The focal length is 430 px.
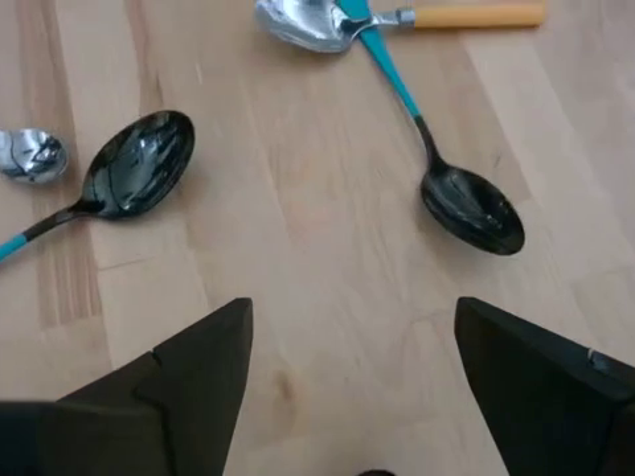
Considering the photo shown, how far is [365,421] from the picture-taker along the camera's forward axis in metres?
0.192

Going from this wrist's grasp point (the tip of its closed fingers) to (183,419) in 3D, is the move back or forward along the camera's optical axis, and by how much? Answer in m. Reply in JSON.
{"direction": "back", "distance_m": 0.045}

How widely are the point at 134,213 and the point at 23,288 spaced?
6.0 centimetres

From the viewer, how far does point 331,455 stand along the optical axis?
0.611 ft

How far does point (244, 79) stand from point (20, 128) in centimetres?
11.8

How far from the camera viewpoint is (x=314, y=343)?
20.0cm

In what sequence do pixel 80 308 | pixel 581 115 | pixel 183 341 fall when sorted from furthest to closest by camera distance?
pixel 581 115 → pixel 80 308 → pixel 183 341

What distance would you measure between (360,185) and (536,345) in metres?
0.161

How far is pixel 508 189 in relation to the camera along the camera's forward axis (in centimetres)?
23.9

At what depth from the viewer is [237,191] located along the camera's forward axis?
0.219 metres

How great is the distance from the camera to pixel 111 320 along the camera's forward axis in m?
0.192

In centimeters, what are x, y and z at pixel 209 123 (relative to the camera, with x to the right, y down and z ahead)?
(-5.8, -6.2, 23.0)

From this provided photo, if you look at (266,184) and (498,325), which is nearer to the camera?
(498,325)

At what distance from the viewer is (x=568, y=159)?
251 millimetres

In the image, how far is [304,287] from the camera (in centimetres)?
20.8

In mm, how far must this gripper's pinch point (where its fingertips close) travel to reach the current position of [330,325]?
97

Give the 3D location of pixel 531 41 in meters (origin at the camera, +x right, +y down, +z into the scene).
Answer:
(0.138, -0.127, 0.276)

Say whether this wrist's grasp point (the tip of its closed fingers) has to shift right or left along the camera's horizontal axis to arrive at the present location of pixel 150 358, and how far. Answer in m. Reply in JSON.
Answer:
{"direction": "left", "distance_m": 0.037}

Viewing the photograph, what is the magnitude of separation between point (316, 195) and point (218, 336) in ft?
0.495

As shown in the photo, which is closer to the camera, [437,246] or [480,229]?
[480,229]

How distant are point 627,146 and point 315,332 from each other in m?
0.222

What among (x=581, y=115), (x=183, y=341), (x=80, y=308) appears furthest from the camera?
(x=581, y=115)

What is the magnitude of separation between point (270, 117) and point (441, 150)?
0.097 metres

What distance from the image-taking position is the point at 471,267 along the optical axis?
22.2 centimetres

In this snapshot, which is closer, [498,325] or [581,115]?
[498,325]

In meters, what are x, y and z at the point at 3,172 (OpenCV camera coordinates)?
(-0.151, -0.031, 0.201)

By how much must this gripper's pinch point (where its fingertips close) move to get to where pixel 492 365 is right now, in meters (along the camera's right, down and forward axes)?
(0.027, 0.007, -0.022)
